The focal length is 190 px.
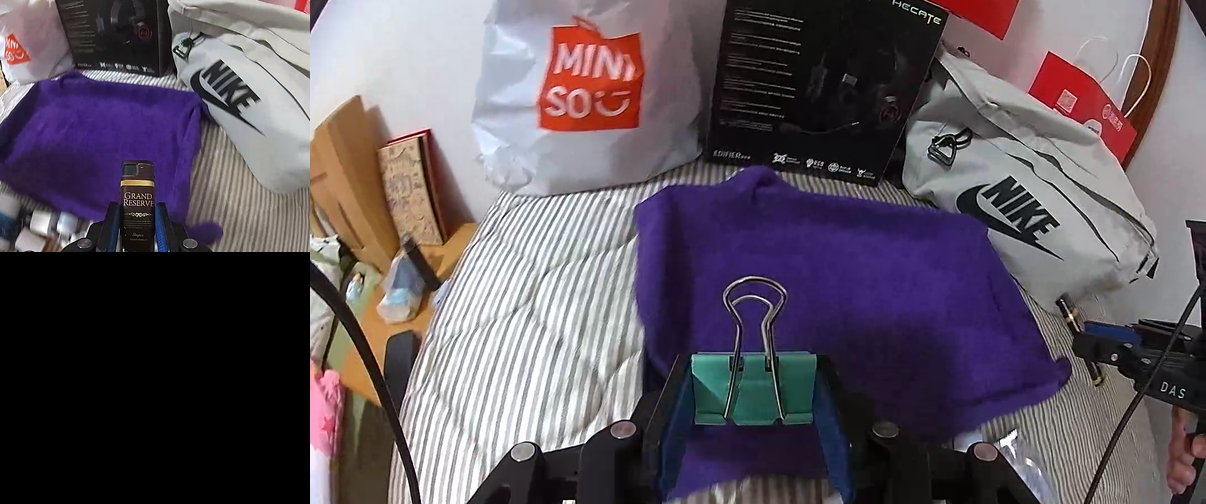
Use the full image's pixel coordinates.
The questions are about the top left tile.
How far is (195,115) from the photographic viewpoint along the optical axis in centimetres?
25.3

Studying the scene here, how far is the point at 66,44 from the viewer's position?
0.374 meters

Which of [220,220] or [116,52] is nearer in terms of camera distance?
[220,220]

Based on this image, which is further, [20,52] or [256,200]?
[20,52]

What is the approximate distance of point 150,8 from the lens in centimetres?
27.0

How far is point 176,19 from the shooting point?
26.6 cm

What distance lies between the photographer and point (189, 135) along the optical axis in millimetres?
234

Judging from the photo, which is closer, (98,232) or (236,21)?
(98,232)

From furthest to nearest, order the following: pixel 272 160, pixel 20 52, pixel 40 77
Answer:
1. pixel 40 77
2. pixel 20 52
3. pixel 272 160

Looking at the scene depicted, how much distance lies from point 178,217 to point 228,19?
9.93 inches

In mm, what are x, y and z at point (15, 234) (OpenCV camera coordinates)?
(-182, 133, 162)

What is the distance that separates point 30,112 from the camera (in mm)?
313

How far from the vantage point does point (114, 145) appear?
0.848 feet

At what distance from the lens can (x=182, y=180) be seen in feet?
0.622

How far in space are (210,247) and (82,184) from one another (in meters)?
0.176

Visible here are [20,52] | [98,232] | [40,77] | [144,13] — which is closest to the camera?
[98,232]

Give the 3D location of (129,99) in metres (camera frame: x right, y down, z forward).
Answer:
(-0.042, -0.045, 0.309)

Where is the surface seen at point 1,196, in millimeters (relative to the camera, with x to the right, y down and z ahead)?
(-206, 86, 175)

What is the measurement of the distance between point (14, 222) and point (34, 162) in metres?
0.102

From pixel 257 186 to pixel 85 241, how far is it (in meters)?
0.230

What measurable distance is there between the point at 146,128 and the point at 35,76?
324mm

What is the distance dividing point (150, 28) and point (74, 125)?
212 mm

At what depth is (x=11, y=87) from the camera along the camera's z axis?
0.420m
